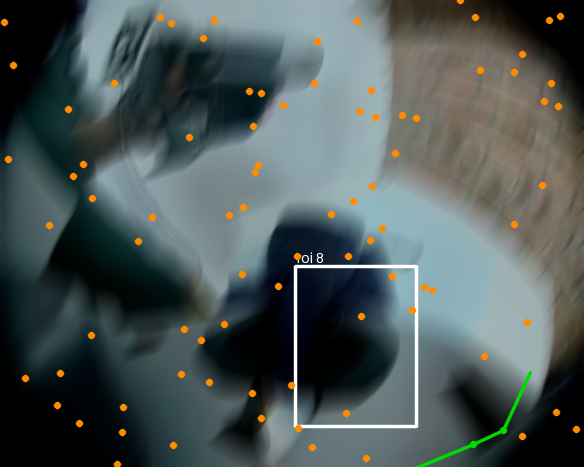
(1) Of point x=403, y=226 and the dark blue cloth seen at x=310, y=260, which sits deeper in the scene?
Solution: Point x=403, y=226.
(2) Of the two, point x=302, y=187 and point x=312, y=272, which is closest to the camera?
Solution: Point x=312, y=272.
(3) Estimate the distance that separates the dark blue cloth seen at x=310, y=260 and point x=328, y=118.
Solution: 447 millimeters.
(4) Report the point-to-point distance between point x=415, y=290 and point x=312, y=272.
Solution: 206 millimeters.
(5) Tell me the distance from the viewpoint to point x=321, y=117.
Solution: 336 millimeters.
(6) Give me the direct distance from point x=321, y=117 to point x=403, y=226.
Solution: 367 millimeters.
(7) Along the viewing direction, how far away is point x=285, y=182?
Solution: 419 millimeters.
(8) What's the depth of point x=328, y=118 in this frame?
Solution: 345 millimeters.
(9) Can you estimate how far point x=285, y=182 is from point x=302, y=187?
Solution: 56 millimeters.
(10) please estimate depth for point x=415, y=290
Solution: 164 millimeters.
